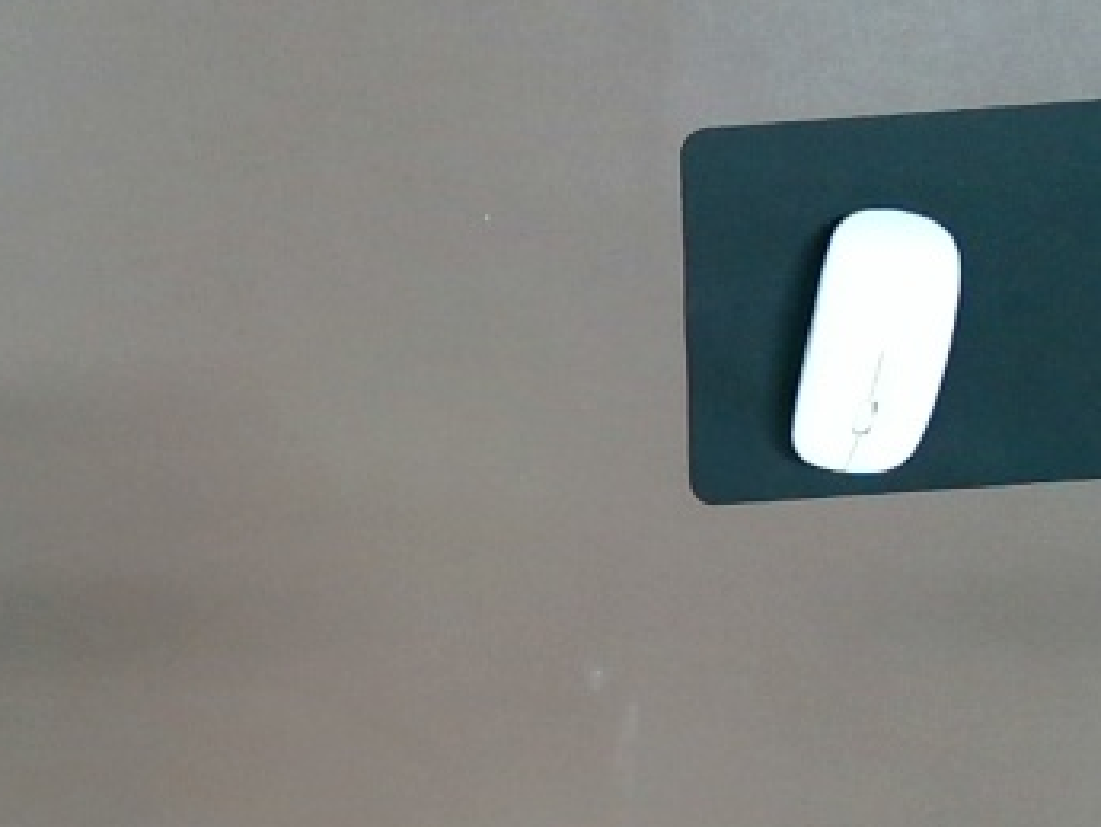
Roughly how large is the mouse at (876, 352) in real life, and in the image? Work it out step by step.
True size: about 11.3 cm
Endpoints: (851, 475), (905, 213)
Apparent size = sqrt((905 - 851)^2 + (475 - 213)^2) = 268 px
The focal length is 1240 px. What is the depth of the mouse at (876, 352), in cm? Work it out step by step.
Depth = focal length * true size / apparent size = 1240 * 11.3 / 268 = 52.3 cm
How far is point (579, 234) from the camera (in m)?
0.53
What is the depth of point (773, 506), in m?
0.55
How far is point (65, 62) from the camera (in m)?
0.52
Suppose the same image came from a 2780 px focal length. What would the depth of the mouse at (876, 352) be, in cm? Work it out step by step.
Depth = focal length * true size / apparent size = 2780 * 11.3 / 268 = 117.2 cm
